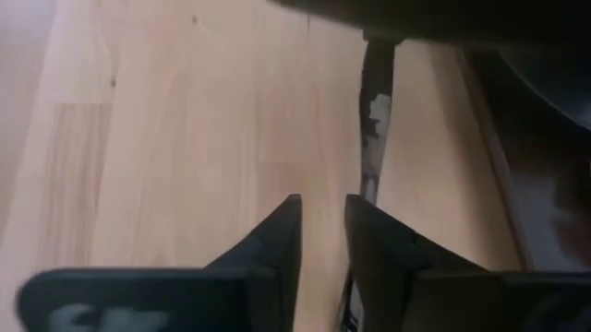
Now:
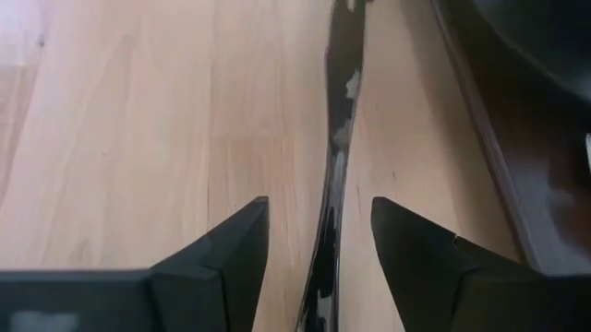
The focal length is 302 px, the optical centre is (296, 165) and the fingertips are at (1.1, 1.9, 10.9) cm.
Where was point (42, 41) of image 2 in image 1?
[114, 82]
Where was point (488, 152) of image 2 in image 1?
[498, 174]
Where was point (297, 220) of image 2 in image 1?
[333, 236]
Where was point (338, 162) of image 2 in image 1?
[369, 188]
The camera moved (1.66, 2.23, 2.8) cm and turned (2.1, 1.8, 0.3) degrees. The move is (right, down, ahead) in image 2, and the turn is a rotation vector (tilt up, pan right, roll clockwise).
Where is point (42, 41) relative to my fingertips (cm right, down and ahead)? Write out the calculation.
Same point in image 1: (114, 82)
Lens distortion: small
With the camera's turn undone = (114, 82) rotated by (-2.1, -1.8, -0.3) degrees = (102, 93)
Disparity in x = 102 - 42 = 60 px
Pixels from centre = 102 - 296 = -194 px
Depth = (focal length * move right - pixels from centre * move ahead) / disparity = (302 * 1.66 - (-194) * 2.8) / 60 = (501.32 - (-543.2)) / 60 = 1044.52 / 60 = 17.4 cm
Right of the camera ~ -14.8 cm
Down from the camera ~ -7.2 cm
Offset = (right, down, depth) - fingertips = (-14.8, -7.2, 17.4) - (1.1, 1.9, 10.9) = (-15.9, -9.1, 6.5) cm
If I closed now, would that point be between the fingertips? no
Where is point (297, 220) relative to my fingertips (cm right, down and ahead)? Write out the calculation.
Same point in image 1: (333, 236)
Lens distortion: small
With the camera's turn undone = (333, 236) rotated by (-2.1, -1.8, -0.3) degrees = (324, 247)
Disparity in x = 324 - 297 = 27 px
Pixels from centre = 324 - 296 = 28 px
Depth = (focal length * move right - pixels from centre * move ahead) / disparity = (302 * 1.66 - 28 * 2.8) / 27 = (501.32 - 78.4) / 27 = 422.92 / 27 = 15.7 cm
Right of the camera = (x - centre x) * depth / focal length = (297 - 296) * 15.7 / 302 = 0.1 cm
Down from the camera = (y - centre y) * depth / focal length = (220 - 165) * 15.7 / 302 = 2.9 cm
Offset = (right, down, depth) - fingertips = (0.1, 2.9, 15.7) - (1.1, 1.9, 10.9) = (-1.0, 1.0, 4.8) cm
If I closed now, would that point be between the fingertips? no
